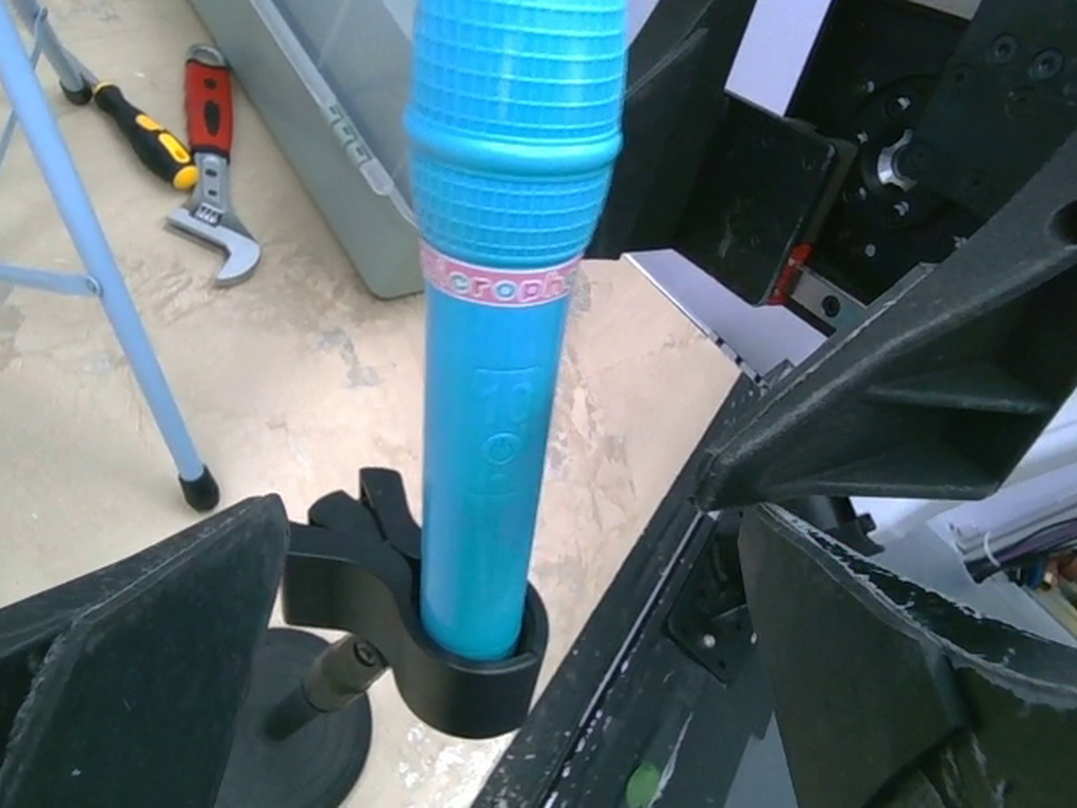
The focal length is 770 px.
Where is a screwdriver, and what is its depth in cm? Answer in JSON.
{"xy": [161, 152], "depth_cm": 55.4}
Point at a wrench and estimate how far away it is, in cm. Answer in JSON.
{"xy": [204, 220], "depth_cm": 55.7}
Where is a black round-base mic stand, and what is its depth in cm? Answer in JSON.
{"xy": [349, 587], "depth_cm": 24.7}
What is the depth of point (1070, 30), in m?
0.15
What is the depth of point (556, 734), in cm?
50.4
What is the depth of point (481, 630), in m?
0.23
